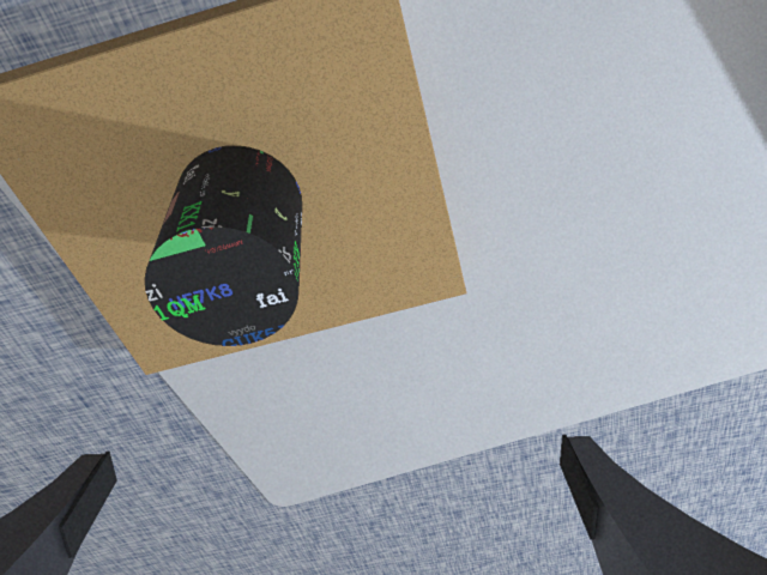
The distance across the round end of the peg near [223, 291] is 1.9in.
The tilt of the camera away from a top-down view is 38°.
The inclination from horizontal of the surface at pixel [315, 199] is 0°.
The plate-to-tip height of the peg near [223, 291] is 2.2in.
